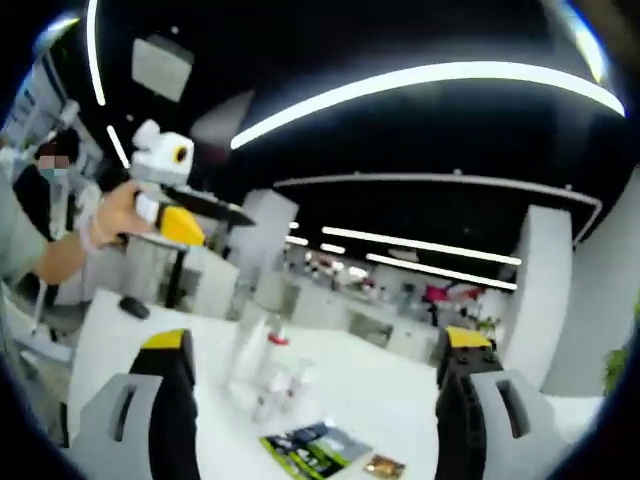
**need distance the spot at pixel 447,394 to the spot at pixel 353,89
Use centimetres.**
About 198.4 cm.

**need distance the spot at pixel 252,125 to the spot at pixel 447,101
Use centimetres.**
About 260.8 cm.

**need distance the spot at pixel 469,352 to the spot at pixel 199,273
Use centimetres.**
About 219.1 cm.

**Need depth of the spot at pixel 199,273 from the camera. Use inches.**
73.1 in from the camera.

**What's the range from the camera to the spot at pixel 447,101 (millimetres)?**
Approximately 1478 mm.

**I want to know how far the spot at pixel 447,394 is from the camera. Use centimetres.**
5.5 cm, roughly.

